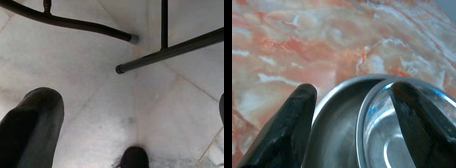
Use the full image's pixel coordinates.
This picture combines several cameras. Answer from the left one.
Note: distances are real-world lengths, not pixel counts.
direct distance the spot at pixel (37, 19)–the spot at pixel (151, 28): 29.6 centimeters
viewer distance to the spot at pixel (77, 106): 66.1 centimeters
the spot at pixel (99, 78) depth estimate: 66.7 centimeters
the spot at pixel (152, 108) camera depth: 64.9 centimeters
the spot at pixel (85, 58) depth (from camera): 67.6 centimeters
